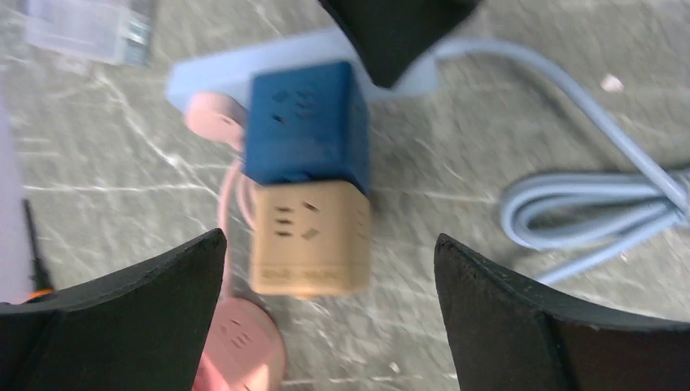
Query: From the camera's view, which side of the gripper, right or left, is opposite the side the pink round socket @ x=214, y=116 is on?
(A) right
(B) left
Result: (A)
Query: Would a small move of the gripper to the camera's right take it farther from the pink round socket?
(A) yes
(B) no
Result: (A)
